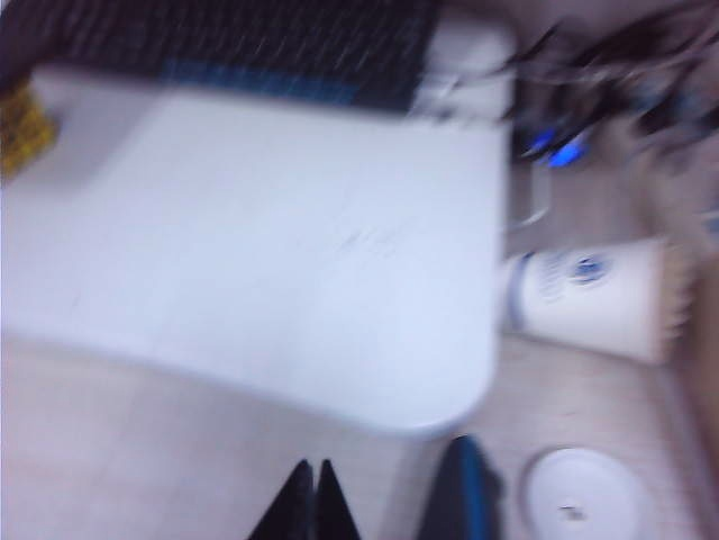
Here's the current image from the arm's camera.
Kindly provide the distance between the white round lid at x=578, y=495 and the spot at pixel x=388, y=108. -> Around 32 cm
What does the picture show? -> A blurry view of a cluttered surface with a white board, a paper cup on its side, a round white lid and some dark cables.
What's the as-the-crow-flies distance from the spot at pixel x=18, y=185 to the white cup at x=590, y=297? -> Around 42 cm
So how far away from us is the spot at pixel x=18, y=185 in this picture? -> Around 40 cm
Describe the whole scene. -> A white board with rounded corners lies on a pale surface, with a dark keyboard-like object along its top edge and something yellow at the left. To the right, a white paper cup lies on its side near a tangle of dark cables with a blue glow, and a round white lid is below it. Dark gripper tips and a black and blue object show at the bottom edge.
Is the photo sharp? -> No, it is blurry.
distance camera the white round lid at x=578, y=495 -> Around 30 cm
